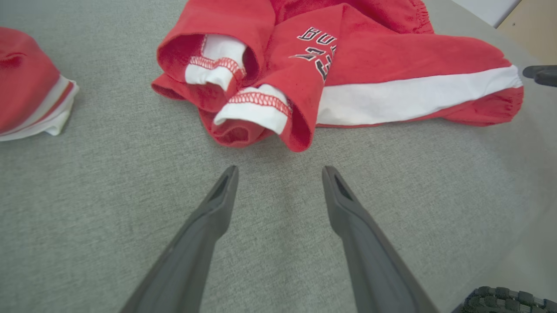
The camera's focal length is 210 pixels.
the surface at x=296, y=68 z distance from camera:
127 millimeters
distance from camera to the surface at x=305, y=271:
123 millimeters
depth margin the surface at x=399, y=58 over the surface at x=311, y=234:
45 millimeters
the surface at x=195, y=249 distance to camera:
68 millimeters
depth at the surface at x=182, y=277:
60 millimeters
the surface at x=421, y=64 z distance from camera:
177 millimeters
